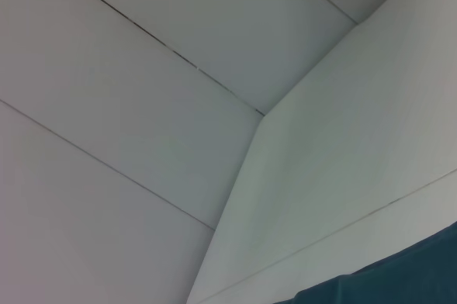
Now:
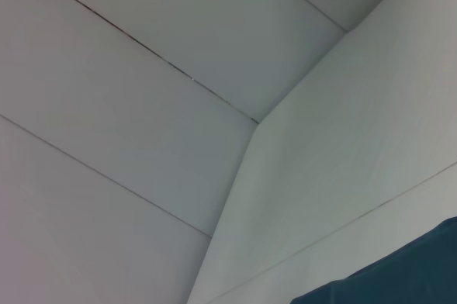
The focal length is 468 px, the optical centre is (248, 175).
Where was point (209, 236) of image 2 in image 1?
[212, 228]
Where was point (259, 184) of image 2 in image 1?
[264, 176]
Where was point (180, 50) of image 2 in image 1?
[186, 40]
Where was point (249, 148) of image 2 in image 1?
[254, 140]
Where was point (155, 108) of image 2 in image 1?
[160, 98]
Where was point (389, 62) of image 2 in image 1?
[401, 55]
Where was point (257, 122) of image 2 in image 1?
[262, 114]
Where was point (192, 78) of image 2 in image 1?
[198, 68]
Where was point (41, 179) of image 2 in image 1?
[44, 167]
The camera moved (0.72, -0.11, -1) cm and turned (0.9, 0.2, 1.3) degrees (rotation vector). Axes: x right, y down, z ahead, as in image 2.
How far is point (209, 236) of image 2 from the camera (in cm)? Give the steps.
In image 1: (212, 228)
Lens distortion: small
Corrected for the turn = (212, 228) rotated by (-0.9, -0.2, -1.3) degrees = (212, 236)
Parallax in x = 212 - 209 = 3 px, too small to triangulate
Estimated depth: about 117.7 cm
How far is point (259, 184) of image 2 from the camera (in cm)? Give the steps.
In image 1: (264, 176)
Lens distortion: small
Corrected for the turn = (264, 176) rotated by (-0.9, -0.2, -1.3) degrees = (262, 183)
Parallax in x = 262 - 259 = 3 px, too small to triangulate
Estimated depth: about 104.4 cm
